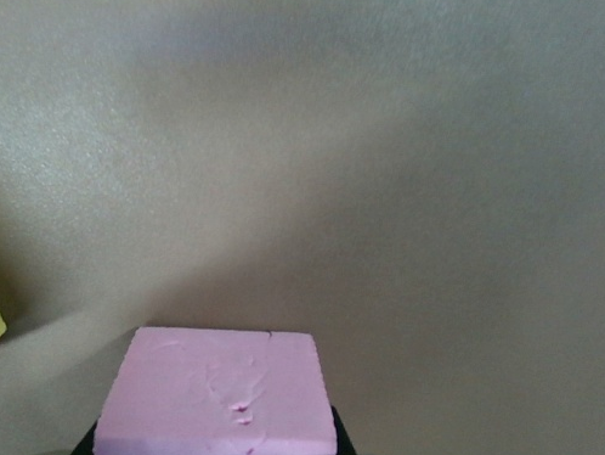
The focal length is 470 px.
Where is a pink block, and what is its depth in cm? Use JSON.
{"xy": [216, 439], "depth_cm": 11.7}
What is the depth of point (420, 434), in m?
0.196
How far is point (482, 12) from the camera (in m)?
0.146
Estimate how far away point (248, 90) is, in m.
0.150
